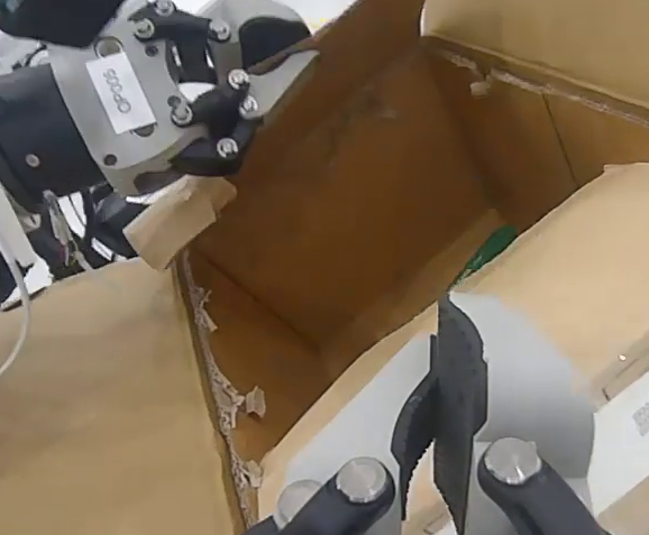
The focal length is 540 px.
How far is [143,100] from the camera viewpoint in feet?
0.920

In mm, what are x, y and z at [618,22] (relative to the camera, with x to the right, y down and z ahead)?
(126, -110, 225)

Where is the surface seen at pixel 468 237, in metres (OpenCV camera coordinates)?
(0.121, -0.029, 0.460)

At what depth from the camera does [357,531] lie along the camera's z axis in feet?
0.239

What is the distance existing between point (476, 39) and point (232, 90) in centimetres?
14.6

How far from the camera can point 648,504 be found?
21.9 centimetres

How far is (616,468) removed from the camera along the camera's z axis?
0.637 feet

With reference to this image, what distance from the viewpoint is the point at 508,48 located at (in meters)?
0.301

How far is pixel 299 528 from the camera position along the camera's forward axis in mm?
74

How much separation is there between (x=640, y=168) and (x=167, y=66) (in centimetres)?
22.9

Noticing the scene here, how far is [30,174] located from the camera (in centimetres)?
27.6

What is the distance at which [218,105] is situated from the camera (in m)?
0.285

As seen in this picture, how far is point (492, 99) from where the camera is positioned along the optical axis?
34.5cm

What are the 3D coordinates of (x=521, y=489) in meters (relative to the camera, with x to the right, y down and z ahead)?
(0.026, 0.030, 0.067)

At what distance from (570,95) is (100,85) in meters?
0.224

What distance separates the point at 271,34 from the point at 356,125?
0.111 metres

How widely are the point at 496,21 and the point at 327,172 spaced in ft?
0.528
